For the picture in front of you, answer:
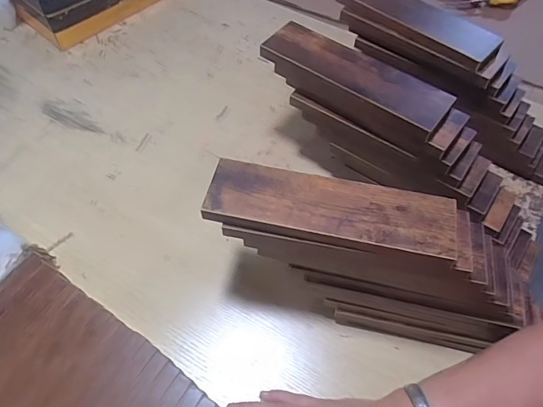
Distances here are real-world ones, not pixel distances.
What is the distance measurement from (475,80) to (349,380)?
38.1 centimetres

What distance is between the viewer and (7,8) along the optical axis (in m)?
0.726

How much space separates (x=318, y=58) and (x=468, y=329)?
32.6cm

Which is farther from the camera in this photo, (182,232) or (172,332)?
(182,232)

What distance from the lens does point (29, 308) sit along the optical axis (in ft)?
1.360

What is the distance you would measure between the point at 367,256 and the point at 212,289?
211 millimetres

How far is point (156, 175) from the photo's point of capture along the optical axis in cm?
58.6

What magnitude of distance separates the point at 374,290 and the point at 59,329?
0.308m

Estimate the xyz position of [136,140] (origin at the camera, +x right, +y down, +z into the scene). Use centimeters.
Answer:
(-20.4, -9.4, 62.9)

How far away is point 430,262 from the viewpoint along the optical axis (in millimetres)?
348

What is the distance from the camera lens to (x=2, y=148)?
622 millimetres

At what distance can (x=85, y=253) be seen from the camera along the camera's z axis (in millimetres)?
525

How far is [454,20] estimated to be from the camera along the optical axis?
844 millimetres

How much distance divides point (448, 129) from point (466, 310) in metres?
0.181

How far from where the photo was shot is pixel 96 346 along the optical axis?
399 mm

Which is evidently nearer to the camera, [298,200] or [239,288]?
[298,200]

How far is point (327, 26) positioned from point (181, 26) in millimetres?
276

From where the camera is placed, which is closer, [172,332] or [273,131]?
[172,332]

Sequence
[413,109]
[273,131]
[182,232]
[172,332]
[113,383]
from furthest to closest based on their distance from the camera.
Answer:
[273,131] > [182,232] > [172,332] > [413,109] > [113,383]

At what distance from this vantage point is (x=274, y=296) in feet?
1.624

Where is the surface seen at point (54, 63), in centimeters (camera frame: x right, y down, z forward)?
(-37.3, -24.0, 71.9)

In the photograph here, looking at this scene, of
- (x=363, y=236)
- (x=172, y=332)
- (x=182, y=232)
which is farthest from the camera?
(x=182, y=232)

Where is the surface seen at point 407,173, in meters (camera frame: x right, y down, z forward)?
(0.153, -0.033, 0.472)
